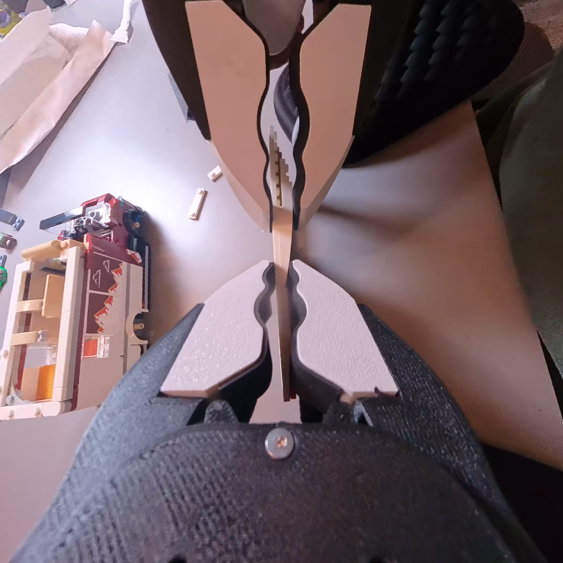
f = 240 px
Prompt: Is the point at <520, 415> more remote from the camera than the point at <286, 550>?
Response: yes

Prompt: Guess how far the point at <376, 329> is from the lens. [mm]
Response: 84 mm

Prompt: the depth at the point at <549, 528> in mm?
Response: 110 mm

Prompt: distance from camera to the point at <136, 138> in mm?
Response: 285 mm

